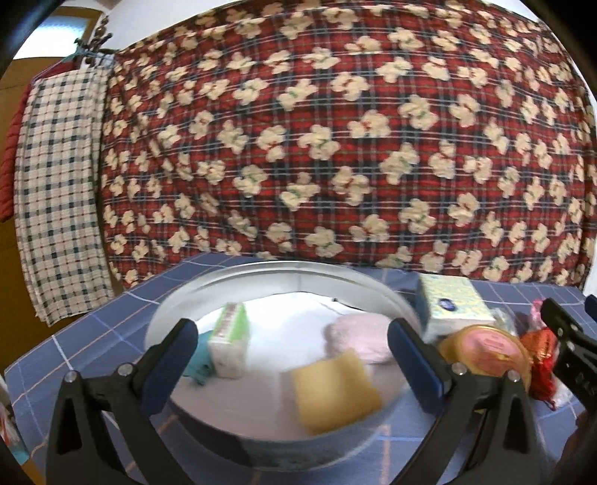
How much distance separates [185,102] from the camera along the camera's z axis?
0.437 meters

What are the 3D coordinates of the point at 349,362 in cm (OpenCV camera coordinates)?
(4.6, 8.5, 16.4)

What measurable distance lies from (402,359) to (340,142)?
394mm

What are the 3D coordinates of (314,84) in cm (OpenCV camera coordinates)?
(4.5, -34.1, 36.1)

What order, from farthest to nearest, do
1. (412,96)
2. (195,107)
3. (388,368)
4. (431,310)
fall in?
(195,107) > (412,96) > (431,310) > (388,368)

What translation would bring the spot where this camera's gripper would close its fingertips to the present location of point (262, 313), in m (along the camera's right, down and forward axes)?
(-0.041, 0.046, 0.182)

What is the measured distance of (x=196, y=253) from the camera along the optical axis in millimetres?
625

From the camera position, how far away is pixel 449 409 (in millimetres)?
46

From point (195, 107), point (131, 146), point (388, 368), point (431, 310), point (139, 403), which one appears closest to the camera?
point (139, 403)

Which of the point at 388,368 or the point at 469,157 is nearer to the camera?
the point at 388,368

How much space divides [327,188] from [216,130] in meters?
0.288

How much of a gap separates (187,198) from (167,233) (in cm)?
14.4

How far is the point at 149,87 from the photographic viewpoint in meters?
0.449

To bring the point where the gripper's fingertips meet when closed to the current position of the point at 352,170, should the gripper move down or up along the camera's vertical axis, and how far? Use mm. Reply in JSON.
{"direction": "up", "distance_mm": 195}

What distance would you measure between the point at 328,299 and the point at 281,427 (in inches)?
8.31

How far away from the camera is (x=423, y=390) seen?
0.223 feet

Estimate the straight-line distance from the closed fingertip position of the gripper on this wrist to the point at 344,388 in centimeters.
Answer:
7.0

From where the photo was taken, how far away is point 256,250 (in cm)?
54.9

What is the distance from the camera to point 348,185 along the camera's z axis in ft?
1.353

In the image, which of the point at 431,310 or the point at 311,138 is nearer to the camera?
the point at 431,310

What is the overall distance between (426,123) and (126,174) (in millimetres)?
849

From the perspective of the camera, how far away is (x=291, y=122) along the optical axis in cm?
39.6

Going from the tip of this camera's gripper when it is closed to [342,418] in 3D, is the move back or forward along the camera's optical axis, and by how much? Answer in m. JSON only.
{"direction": "back", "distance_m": 0.018}

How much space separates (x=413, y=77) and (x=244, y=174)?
16.47 inches

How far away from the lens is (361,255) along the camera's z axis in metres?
0.465

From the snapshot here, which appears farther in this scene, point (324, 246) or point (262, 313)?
point (324, 246)

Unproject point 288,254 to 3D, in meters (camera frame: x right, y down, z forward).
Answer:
(-0.008, -0.003, 0.517)
